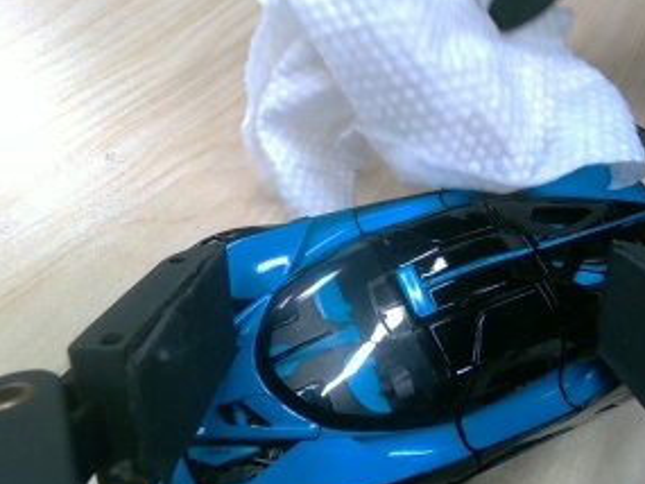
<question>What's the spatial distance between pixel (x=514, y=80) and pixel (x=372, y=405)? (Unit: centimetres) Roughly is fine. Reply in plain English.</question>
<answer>Straight-line distance, pixel (x=514, y=80) to pixel (x=372, y=405): 9 centimetres.</answer>
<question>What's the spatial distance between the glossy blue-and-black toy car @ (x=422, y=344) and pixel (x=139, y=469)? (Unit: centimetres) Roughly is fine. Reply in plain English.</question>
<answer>Straight-line distance, the glossy blue-and-black toy car @ (x=422, y=344) to pixel (x=139, y=469): 5 centimetres.</answer>
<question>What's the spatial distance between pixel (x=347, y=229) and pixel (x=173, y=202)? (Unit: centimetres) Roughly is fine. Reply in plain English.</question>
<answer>Straight-line distance, pixel (x=347, y=229) to pixel (x=173, y=202): 6 centimetres.</answer>
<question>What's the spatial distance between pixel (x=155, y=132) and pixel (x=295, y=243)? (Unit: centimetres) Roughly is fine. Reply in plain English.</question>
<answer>Straight-line distance, pixel (x=155, y=132) to pixel (x=295, y=243): 8 centimetres.</answer>
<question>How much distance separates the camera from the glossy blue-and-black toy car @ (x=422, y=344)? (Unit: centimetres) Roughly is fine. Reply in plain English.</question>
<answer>The range from the camera to the glossy blue-and-black toy car @ (x=422, y=344) is 9 centimetres.</answer>
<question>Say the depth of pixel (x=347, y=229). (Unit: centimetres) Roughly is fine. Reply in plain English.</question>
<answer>The depth of pixel (x=347, y=229) is 12 centimetres.</answer>
